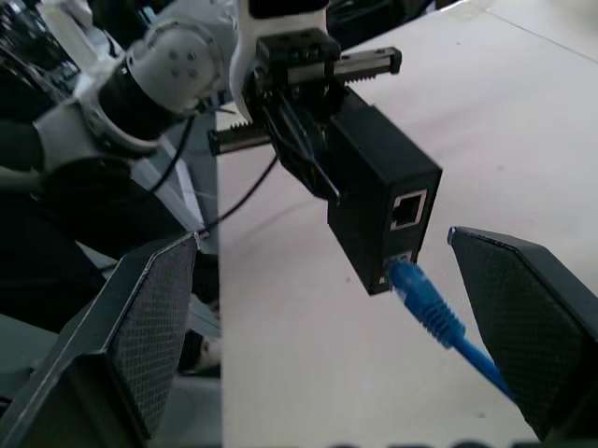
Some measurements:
Input: Please tell me the depth of the spot at (84, 118) as seen from the camera. Tell me briefly.
Output: Maybe 27.1 cm.
Input: Nearer to camera: the spot at (337, 55), or the spot at (153, 331)? Answer in a sentence.
Output: The spot at (153, 331) is closer.
Input: Measure how far the spot at (337, 55) and the spot at (253, 337) are from each other. Tell me briefly.
Output: Around 19.9 cm.
Input: From the camera, how far is the spot at (24, 189)? Tell me briefly.
Output: 28.7 cm.
Input: Can you tell if the spot at (163, 248) is closer to the camera than the spot at (253, 337)?
Output: Yes
Input: Tell me the distance between the camera and the spot at (210, 33). Answer in a sentence.
Output: The depth is 22.0 cm.
